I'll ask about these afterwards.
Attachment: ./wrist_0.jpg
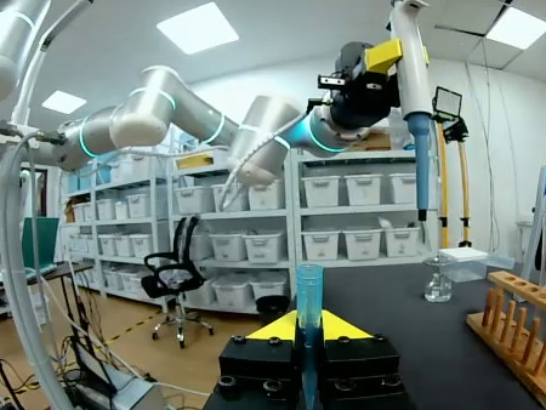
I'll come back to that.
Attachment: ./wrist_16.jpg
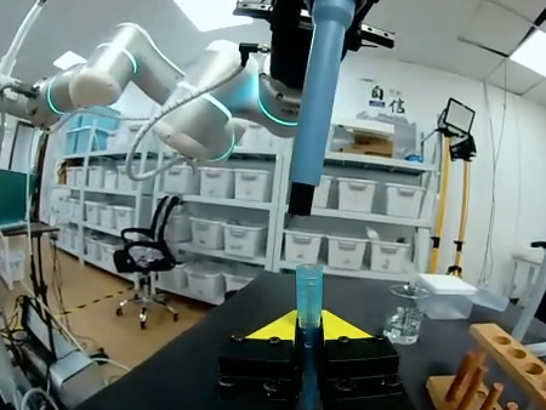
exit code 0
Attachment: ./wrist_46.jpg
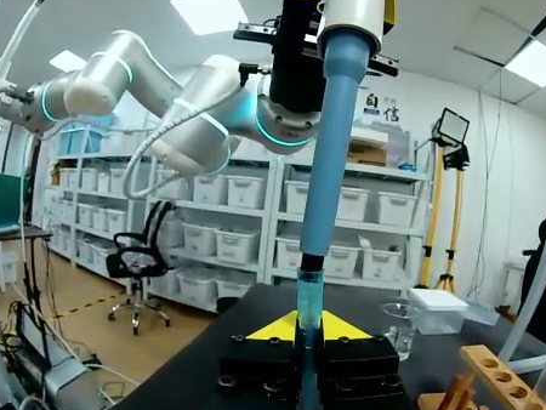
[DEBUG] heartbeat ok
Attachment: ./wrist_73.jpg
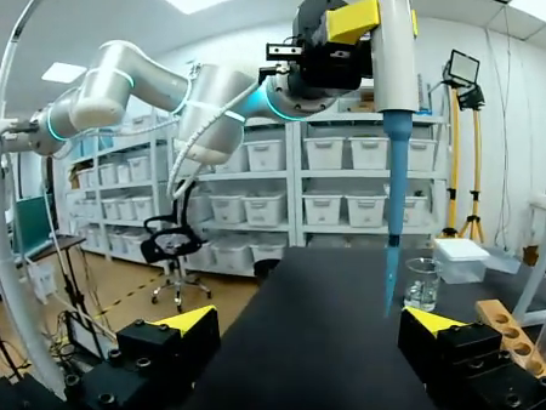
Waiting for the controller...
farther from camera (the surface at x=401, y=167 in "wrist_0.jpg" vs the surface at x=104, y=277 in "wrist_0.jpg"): surface at x=104, y=277 in "wrist_0.jpg"
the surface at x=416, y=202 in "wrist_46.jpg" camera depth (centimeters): 188
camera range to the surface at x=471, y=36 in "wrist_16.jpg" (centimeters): 135
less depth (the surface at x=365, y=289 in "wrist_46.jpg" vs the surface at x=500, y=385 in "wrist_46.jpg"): surface at x=500, y=385 in "wrist_46.jpg"
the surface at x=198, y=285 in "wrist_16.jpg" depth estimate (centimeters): 201
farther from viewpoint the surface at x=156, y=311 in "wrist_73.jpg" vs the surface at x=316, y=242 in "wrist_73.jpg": surface at x=316, y=242 in "wrist_73.jpg"
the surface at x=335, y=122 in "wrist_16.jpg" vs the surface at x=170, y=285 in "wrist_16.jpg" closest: surface at x=335, y=122 in "wrist_16.jpg"
